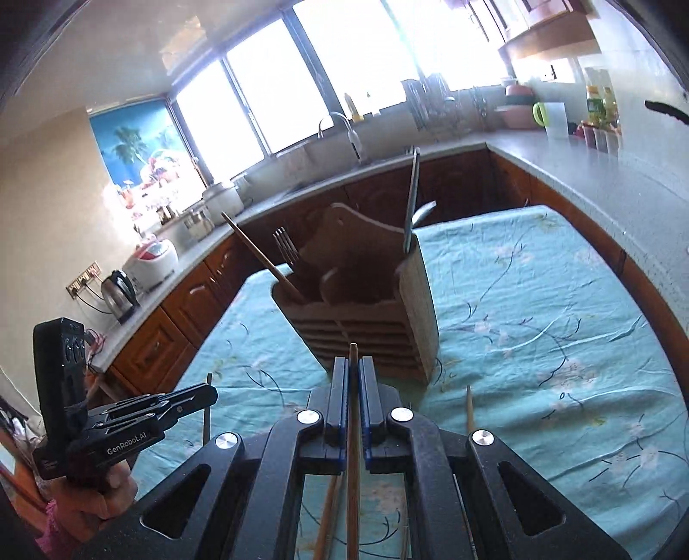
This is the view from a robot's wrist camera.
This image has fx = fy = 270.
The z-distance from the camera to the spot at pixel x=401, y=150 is 4.3 feet.
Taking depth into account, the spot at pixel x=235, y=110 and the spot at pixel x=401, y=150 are 4.8 feet apart.
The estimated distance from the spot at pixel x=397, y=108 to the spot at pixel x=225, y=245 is 4.3 feet.
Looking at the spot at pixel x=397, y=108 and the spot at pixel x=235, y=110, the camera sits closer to the spot at pixel x=397, y=108.
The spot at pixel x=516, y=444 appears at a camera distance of 0.6 feet.
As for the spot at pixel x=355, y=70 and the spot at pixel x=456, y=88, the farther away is the spot at pixel x=355, y=70.
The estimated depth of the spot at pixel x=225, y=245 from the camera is 4.5 feet.
